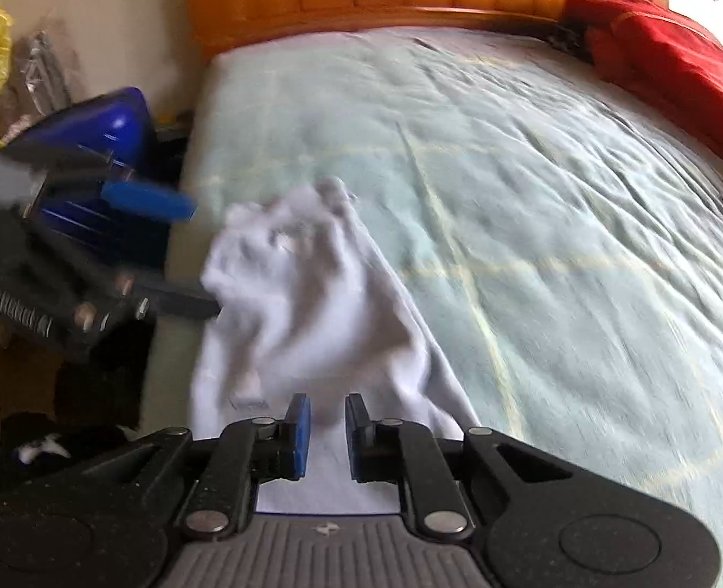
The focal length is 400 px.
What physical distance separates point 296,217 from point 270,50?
60.0 cm

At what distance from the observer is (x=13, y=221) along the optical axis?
11.8 centimetres

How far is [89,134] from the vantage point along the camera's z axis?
54.6 cm

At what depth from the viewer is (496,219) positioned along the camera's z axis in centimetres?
29.3

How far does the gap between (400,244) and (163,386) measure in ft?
0.58

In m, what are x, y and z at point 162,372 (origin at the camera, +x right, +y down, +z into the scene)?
(-0.119, 0.046, 0.219)

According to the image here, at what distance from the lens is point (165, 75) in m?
0.87

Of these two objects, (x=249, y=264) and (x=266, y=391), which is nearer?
(x=266, y=391)

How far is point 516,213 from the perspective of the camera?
0.30m

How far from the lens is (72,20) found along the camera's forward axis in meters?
0.65

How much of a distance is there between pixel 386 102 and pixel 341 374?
0.36m

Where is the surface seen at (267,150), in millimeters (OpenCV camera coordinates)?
(-89, -140, 369)

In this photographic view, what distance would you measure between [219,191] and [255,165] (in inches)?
1.75

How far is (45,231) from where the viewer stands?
0.12 meters

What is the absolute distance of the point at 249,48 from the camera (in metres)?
0.73

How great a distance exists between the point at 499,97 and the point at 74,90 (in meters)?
0.94

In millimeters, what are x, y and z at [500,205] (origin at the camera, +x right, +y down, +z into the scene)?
(111, -70, 304)

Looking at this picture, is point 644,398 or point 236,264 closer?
point 644,398

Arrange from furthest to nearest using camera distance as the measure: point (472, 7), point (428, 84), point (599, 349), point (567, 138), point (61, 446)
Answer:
point (472, 7) > point (428, 84) > point (567, 138) > point (61, 446) > point (599, 349)

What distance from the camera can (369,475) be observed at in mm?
94

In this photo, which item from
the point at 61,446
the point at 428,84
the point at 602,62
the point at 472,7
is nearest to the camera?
the point at 61,446

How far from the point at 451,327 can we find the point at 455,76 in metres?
0.48

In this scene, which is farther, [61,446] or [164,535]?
[61,446]
